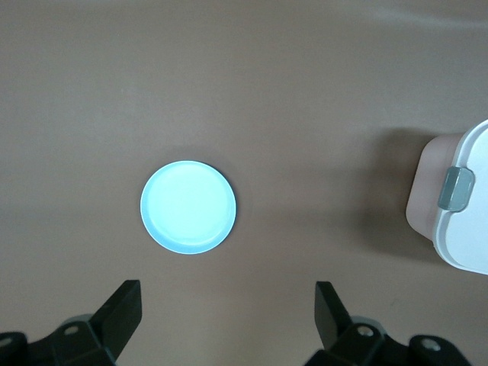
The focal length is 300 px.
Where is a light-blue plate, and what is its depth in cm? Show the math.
Pixel: (188, 207)
Edges: (140, 207), (236, 207)
Size in pixels = 236 - 140 = 96 px
Real size ≈ 18.9 cm
Depth = focal length * real size / size in pixels = 300 * 18.9 / 96 = 59.1 cm
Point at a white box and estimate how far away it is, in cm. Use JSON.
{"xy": [465, 244], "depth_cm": 44.4}
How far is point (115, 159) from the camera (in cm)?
58.0
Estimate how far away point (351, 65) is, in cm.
55.5
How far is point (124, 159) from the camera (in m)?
0.580
